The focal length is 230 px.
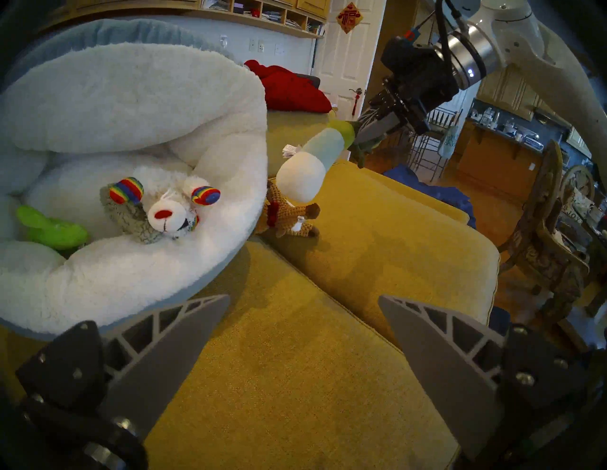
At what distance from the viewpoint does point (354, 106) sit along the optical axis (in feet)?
7.967

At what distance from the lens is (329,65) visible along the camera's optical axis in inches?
94.28

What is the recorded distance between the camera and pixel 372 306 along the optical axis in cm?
40.5

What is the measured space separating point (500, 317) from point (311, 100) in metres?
1.628

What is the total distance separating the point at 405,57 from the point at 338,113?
2618 mm

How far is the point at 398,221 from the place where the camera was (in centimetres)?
61.5

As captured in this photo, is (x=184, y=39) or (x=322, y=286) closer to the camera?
(x=184, y=39)

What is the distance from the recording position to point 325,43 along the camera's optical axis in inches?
90.75

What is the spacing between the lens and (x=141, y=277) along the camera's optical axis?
0.727 feet

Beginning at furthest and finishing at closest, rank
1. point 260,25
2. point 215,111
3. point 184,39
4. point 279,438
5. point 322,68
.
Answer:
point 322,68
point 260,25
point 215,111
point 184,39
point 279,438

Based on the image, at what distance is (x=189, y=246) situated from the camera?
0.264 metres

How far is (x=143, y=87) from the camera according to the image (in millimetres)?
224

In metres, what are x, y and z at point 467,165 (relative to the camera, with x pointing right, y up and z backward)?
(2.738, 1.167, -3.519)

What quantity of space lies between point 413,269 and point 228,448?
1.429ft

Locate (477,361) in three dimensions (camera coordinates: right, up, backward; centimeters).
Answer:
(5.3, -3.8, -6.0)

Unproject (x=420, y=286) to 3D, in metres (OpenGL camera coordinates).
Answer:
(0.228, -0.100, -0.434)

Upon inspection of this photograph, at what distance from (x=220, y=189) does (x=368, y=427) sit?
13.91 inches

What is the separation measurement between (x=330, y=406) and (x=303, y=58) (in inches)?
119.86

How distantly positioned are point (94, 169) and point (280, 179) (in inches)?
12.56

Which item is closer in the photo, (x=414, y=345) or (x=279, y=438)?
(x=414, y=345)

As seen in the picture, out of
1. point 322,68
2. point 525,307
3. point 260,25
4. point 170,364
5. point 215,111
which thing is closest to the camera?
point 170,364

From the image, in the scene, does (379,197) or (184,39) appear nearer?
(184,39)

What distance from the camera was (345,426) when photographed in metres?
0.224
